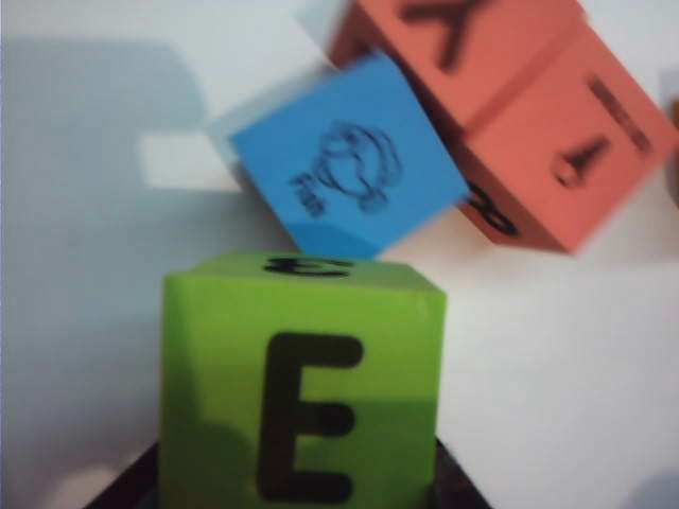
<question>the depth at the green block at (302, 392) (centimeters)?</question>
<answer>8.1 centimeters</answer>
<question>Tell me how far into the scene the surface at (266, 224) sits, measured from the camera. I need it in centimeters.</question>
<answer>17.9 centimeters</answer>
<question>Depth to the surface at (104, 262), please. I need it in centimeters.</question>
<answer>17.1 centimeters</answer>
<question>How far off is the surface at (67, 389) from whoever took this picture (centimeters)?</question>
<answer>17.2 centimeters</answer>
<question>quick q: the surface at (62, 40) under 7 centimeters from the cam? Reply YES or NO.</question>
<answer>NO</answer>
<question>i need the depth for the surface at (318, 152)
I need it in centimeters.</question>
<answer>12.9 centimeters</answer>
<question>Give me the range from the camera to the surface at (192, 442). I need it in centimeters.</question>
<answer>8.0 centimeters</answer>
